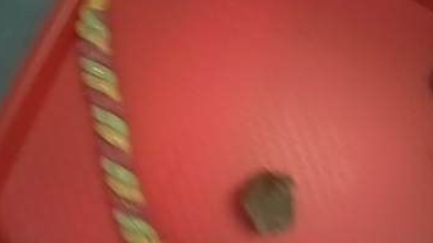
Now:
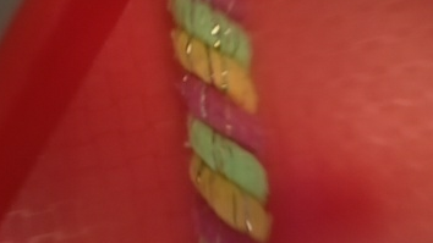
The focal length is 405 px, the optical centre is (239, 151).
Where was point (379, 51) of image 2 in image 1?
[170, 75]
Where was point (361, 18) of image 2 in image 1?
[162, 63]
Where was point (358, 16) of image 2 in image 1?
[161, 62]
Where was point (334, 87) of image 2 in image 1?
[154, 90]
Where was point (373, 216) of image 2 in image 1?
[177, 141]
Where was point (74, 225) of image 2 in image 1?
[46, 162]
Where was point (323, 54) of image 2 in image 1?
[148, 78]
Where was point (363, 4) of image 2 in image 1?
[162, 57]
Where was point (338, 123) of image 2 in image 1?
[157, 105]
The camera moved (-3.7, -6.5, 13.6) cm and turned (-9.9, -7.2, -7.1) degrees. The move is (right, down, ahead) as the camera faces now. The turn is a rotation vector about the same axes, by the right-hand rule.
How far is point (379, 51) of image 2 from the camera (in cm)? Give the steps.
Same point in image 1: (170, 75)
Lens distortion: small
Without the rotation = (170, 75) rotated by (9.9, 7.2, 7.1) degrees = (234, -4)
Parallax in x = 234 − 379 = -145 px
Pixels from centre = 234 − 239 = -5 px
Depth = (focal length × move right − pixels from centre × move ahead) ÷ parallax = (405 × (-3.7) − (-5) × 13.6) ÷ (-145) = (-1498.5 − (-68)) ÷ (-145) = -1430.5 ÷ (-145) = 9.9 cm
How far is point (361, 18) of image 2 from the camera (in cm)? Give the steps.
Same point in image 1: (162, 63)
Lens distortion: small
Without the rotation = (162, 63) rotated by (9.9, 7.2, 7.1) degrees = (227, -18)
Parallax in x = 227 − 361 = -134 px
Pixels from centre = 227 − 239 = -12 px
Depth = (focal length × move right − pixels from centre × move ahead) ÷ parallax = (405 × (-3.7) − (-12) × 13.6) ÷ (-134) = (-1498.5 − (-163.2)) ÷ (-134) = -1335.3 ÷ (-134) = 10.0 cm
